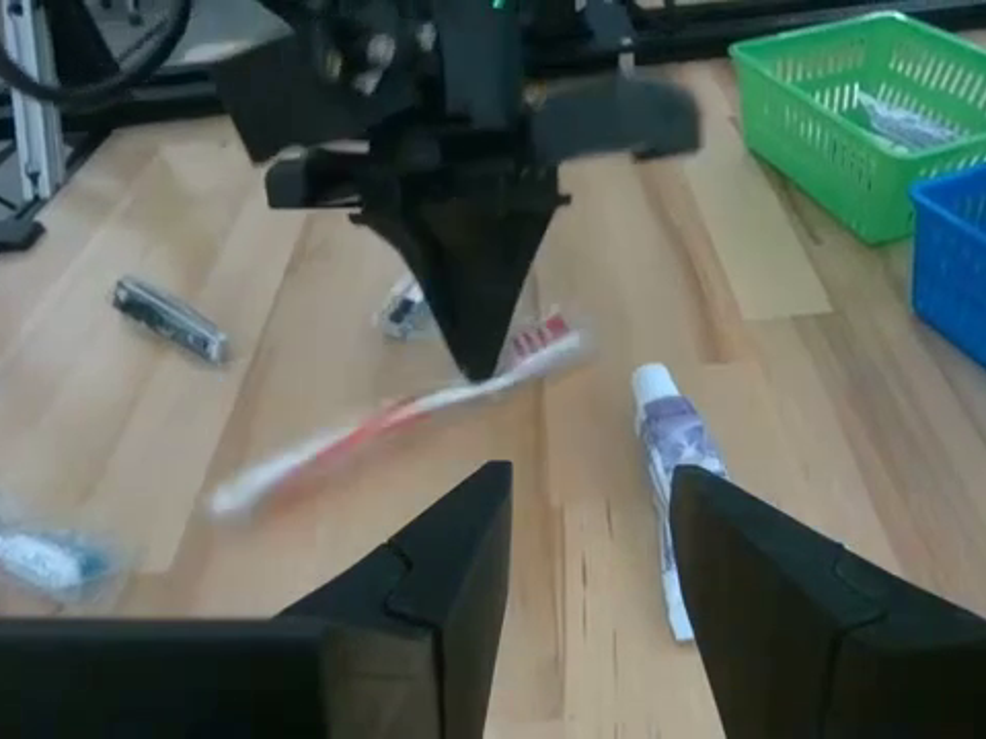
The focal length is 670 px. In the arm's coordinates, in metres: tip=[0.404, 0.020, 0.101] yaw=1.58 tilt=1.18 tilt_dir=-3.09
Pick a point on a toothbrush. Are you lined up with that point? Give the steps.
Toothbrush: pixel (383, 428)
Where the gripper would land, going straight down: (619, 728)
Gap right in the image ~ -0.088 m
Gap up in the image ~ 0.117 m
Image right, in the arm's axes = (cos(yaw), sin(yaw)) = (cos(1.58), sin(1.58)) = (-0.009, 1.000)
Image up, in the arm's axes = (-sin(yaw), cos(yaw)) = (-1.000, -0.009)
Move = gap right * image right + gap up * image up = -0.088 * (-0.009, 1.000) + 0.117 * (-1.000, -0.009) = (-0.116, -0.089) m
New position = tip + move = (0.404, 0.020) + (-0.116, -0.089) = (0.288, -0.069) m
Length of the move = sqrt((-0.116)**2 + (-0.089)**2) = 0.146 m
Lined up (within 0.02 m)? 0.146 >= 0.02, so no
